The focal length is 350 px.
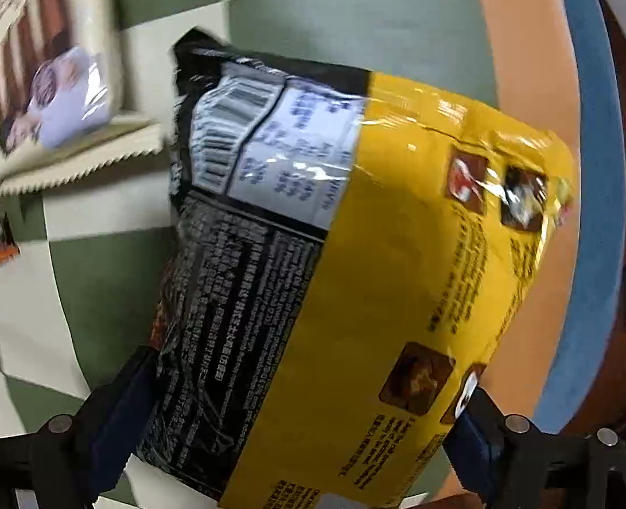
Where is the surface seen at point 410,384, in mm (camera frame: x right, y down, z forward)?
(21, 27, 70)

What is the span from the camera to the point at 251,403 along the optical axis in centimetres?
7.4

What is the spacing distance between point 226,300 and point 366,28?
0.085 metres

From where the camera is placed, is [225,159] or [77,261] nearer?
[225,159]

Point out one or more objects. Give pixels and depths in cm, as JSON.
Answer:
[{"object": "yellow-and-black bag", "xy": [348, 266], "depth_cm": 6.8}]

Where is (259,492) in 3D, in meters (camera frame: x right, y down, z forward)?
(-0.013, 0.064, 0.079)

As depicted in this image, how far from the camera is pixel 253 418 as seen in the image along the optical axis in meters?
0.075

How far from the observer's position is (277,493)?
0.258 feet

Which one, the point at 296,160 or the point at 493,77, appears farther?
the point at 493,77

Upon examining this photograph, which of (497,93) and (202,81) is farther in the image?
(497,93)

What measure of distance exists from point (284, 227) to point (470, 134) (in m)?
0.044

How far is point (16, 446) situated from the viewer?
49mm

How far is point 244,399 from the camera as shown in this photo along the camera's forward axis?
7.4 centimetres

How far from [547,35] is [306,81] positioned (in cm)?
9.5

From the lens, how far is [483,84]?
9.3 cm

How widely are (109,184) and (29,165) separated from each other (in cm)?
3.2

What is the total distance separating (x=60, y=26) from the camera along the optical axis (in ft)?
0.249

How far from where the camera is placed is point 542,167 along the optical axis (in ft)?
0.212
